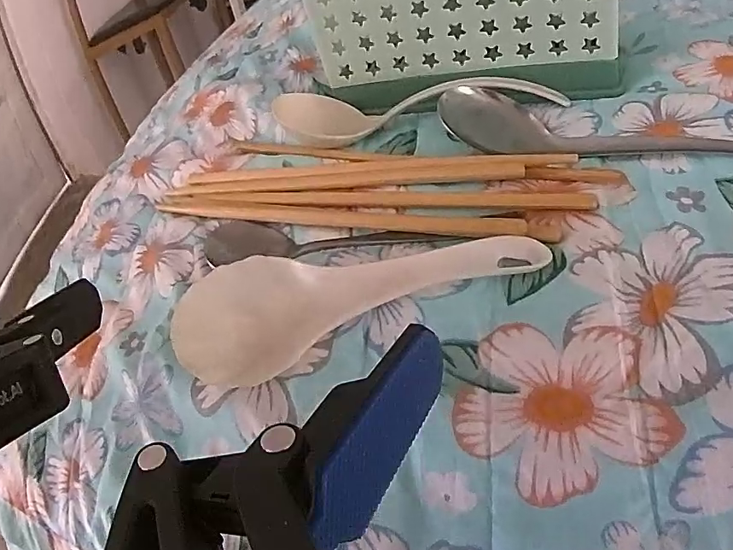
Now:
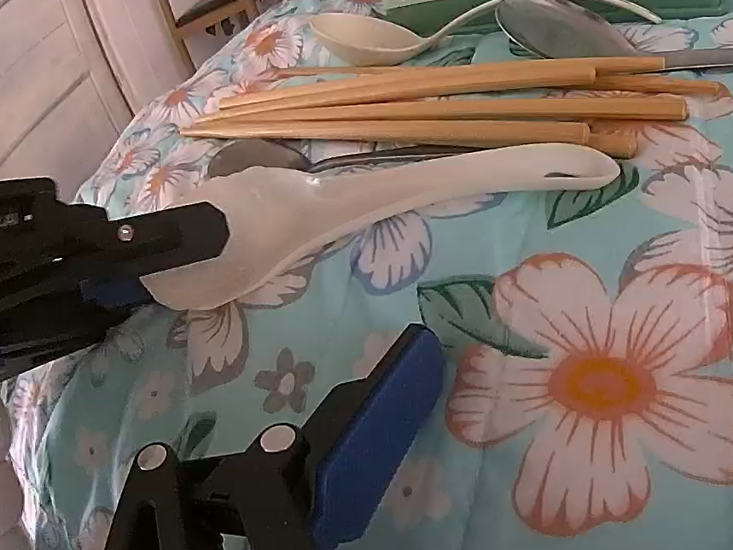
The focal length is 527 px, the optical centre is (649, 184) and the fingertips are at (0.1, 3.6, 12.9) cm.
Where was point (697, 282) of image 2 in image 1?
[613, 337]
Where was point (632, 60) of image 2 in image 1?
[552, 155]
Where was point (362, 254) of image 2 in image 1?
[370, 329]
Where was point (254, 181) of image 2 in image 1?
[261, 270]
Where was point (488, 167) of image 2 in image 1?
[455, 259]
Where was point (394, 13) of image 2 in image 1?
[340, 91]
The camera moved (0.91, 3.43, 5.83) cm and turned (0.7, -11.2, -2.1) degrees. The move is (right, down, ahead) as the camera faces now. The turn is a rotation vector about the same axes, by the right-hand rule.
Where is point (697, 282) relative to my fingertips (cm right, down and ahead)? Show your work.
Match in image 1: (613, 337)
Lens distortion: too large to triangulate
Estimated depth ≈ 12.0 cm
Right of the camera = (x - centre x) × depth / focal length = (697 - 649) × 12.0 / 527 = 1.1 cm
Down from the camera = (y - centre y) × depth / focal length = (282 - 184) × 12.0 / 527 = 2.2 cm
From the fingertips = (right, down, depth) - fingertips = (1.1, 2.2, 12.0) - (0.1, 3.6, 12.9) = (1.0, -1.4, -0.9) cm
Between the fingers? maybe
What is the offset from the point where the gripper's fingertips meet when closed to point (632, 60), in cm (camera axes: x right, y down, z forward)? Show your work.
Match in image 1: (552, 155)
Lens distortion: small
Corrected for the turn = (552, 155) rotated by (-0.7, 11.2, 2.1) degrees = (657, 160)
Parallax in y = 160 - 60 = 100 px
Pixels from centre = 160 - 184 = -24 px
Depth = (focal length × move down - pixels from centre × move ahead) / parallax = (527 × 3.43 - (-24) × 5.83) / 100 = (1807.61 - (-139.92)) / 100 = 1947.53 / 100 = 19.5 cm
Right of the camera = (x - centre x) × depth / focal length = (632 - 649) × 19.5 / 527 = -0.6 cm
Down from the camera = (y - centre y) × depth / focal length = (60 - 184) × 19.5 / 527 = -4.6 cm
From the fingertips = (right, down, depth) - fingertips = (-0.6, -4.6, 19.5) - (0.1, 3.6, 12.9) = (-0.7, -8.2, 6.6) cm
Between the fingers? no
